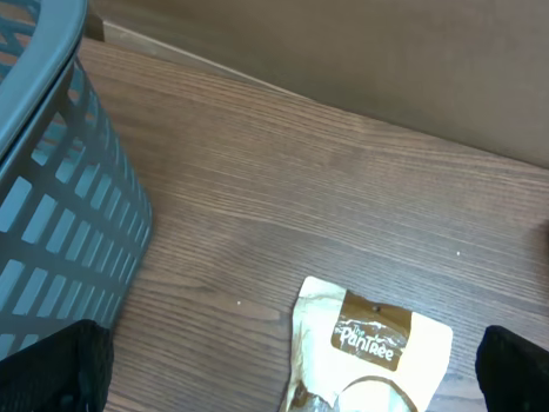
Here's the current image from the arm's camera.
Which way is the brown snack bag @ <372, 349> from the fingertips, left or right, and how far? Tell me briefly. Measured left/right from the fingertips, the brown snack bag @ <372, 349> sits 76 millimetres to the right.
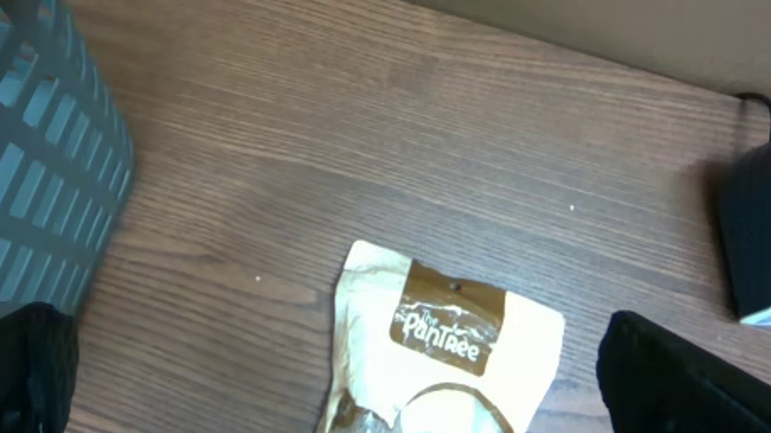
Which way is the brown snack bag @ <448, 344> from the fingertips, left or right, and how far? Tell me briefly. Measured left/right from the fingertips, the brown snack bag @ <448, 344> sits 76 millimetres to the right.
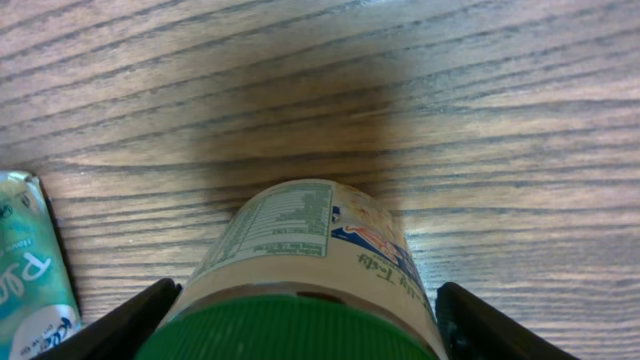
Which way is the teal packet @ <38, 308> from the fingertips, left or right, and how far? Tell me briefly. Measured left/right from the fingertips, the teal packet @ <38, 308> sits 103 millimetres to the left.
